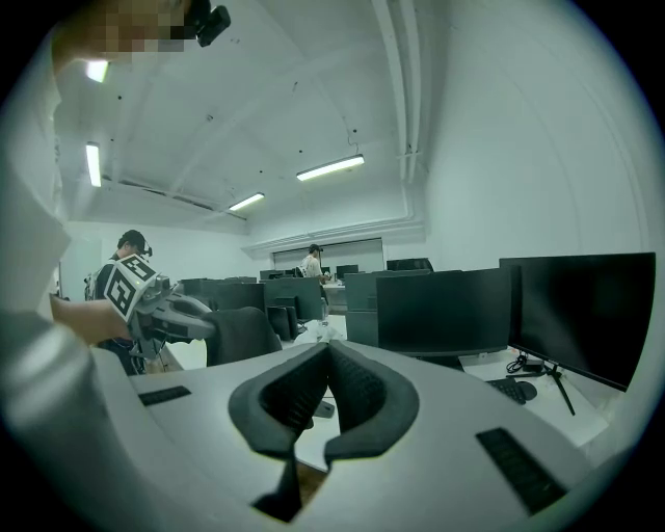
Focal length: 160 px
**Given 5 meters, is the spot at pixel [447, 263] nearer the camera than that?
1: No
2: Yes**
2

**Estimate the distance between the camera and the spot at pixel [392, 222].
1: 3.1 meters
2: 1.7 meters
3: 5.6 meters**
1

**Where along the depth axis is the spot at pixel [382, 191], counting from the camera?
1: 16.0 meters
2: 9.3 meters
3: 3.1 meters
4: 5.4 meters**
3

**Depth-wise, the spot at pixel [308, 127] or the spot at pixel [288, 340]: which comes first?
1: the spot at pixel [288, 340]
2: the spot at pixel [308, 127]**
1

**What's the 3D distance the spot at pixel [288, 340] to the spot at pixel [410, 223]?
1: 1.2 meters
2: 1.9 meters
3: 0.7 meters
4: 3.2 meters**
4

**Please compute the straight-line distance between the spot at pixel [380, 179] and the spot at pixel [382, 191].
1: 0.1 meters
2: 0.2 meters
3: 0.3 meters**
3

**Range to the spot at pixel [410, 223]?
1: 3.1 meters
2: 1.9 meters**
1

